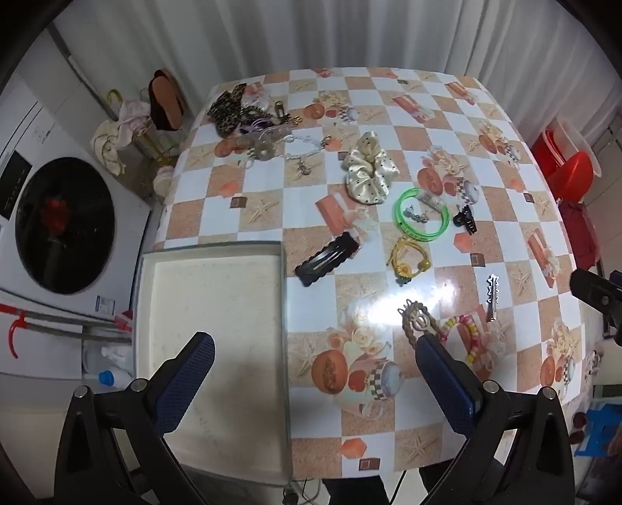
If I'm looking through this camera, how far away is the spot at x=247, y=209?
Roughly 32.5 cm.
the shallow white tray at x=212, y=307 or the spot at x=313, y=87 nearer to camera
Going with the shallow white tray at x=212, y=307.
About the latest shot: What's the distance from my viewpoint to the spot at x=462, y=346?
Depth: 24.5 cm.
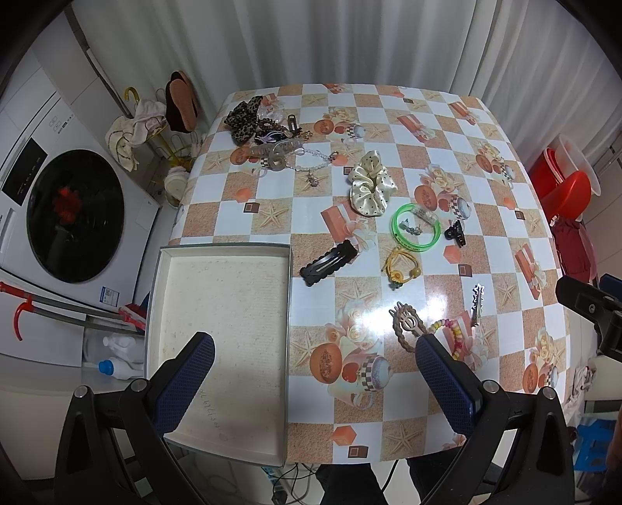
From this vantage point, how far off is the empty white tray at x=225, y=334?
Estimated at 30.1 cm.
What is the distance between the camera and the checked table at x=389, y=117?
It's roughly 43.5 cm from the lens.
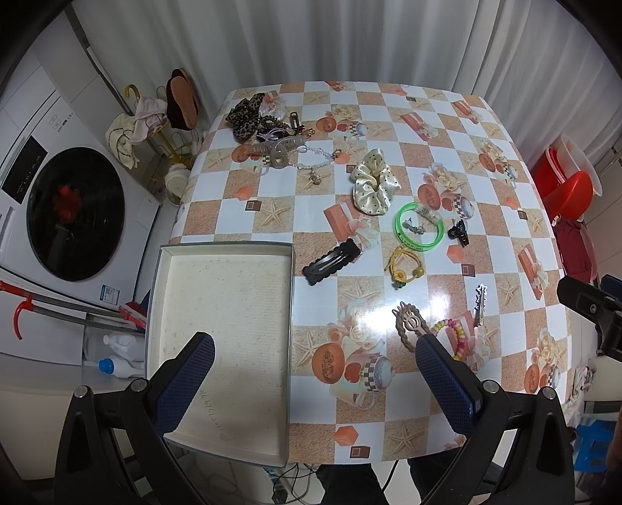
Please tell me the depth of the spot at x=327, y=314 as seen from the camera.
I'd estimate 30.6 cm.
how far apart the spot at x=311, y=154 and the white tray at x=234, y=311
About 29.5 cm, straight-line.
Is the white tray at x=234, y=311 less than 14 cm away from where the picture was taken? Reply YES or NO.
NO
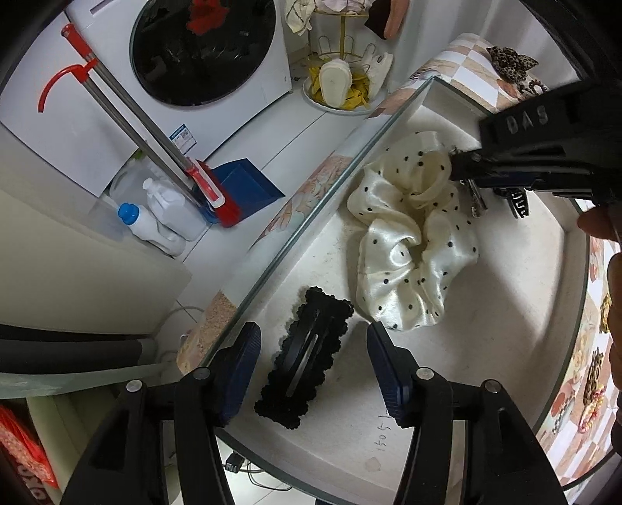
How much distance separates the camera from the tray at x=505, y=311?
The camera is 12.7 cm from the tray at x=505, y=311.
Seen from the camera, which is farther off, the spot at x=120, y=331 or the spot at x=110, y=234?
I think the spot at x=120, y=331.
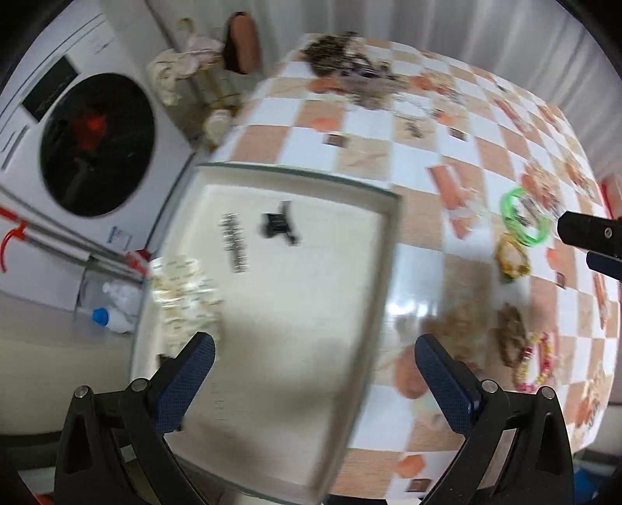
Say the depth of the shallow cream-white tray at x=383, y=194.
19.8 cm, roughly.
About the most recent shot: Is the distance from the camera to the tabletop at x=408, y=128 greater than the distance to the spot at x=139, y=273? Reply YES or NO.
NO
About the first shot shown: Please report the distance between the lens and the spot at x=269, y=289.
Looks like 28.5 cm.
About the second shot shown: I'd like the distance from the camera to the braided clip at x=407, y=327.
Roughly 29.4 cm.
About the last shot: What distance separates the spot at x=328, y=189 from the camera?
About 21.6 cm from the camera.
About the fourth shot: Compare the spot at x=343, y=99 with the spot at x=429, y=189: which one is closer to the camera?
It looks like the spot at x=429, y=189 is nearer.
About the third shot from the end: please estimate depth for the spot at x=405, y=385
It's about 26.8 cm away.
